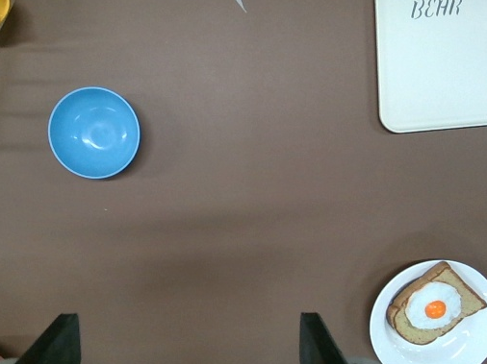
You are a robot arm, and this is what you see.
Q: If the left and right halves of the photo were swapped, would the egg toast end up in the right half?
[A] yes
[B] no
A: [B]
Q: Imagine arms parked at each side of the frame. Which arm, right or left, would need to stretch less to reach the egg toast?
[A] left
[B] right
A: [B]
